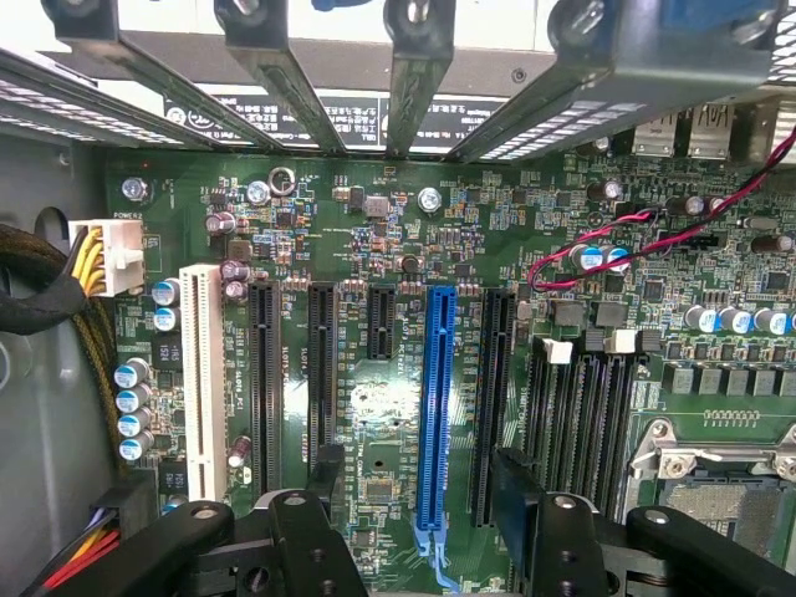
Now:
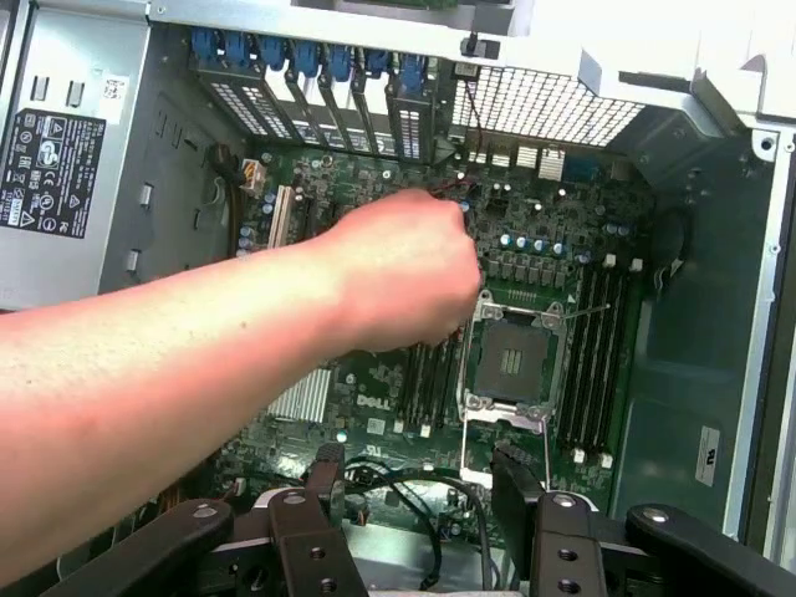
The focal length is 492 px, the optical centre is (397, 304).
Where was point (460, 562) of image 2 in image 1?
out of view
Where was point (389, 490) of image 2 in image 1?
out of view
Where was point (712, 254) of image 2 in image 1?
out of view
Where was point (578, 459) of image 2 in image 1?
out of view
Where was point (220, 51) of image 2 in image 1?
out of view
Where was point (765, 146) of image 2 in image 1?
out of view
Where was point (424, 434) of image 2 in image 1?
out of view
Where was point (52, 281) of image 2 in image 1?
out of view
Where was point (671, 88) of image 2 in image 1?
out of view
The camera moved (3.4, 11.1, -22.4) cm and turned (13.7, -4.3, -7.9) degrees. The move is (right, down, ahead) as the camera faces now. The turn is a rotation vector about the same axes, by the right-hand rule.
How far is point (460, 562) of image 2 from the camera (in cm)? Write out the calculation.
Same point in image 1: out of view, so can't triangulate
Depth ≈ 37.9 cm
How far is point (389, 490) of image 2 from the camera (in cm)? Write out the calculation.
Same point in image 1: out of view, so can't triangulate
Depth ≈ 37.8 cm
